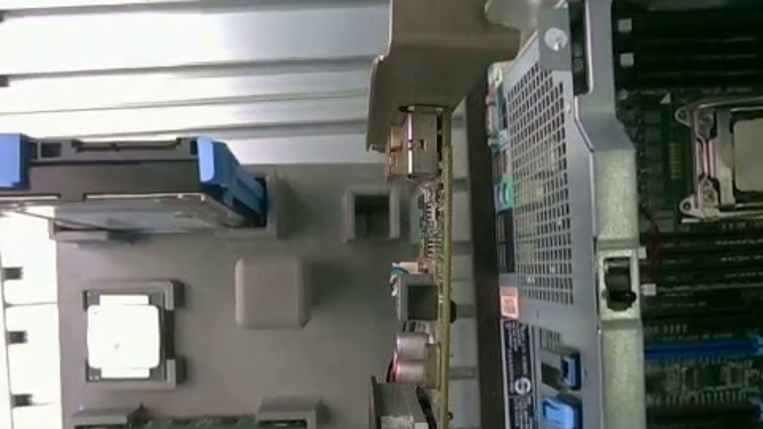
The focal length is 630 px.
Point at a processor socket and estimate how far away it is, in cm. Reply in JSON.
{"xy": [760, 148], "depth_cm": 37.6}
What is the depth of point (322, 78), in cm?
39.4
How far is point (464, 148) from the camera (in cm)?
39.6
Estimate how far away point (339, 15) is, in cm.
39.3
